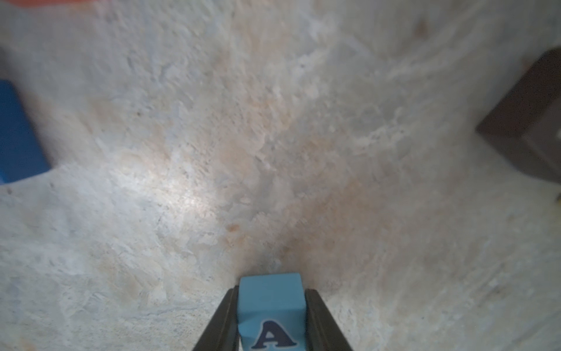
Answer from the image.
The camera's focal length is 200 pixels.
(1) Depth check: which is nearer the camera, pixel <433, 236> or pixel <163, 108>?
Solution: Pixel <163, 108>.
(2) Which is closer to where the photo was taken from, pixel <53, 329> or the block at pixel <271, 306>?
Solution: The block at pixel <271, 306>.
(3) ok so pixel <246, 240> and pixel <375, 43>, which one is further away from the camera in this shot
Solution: Pixel <246, 240>.
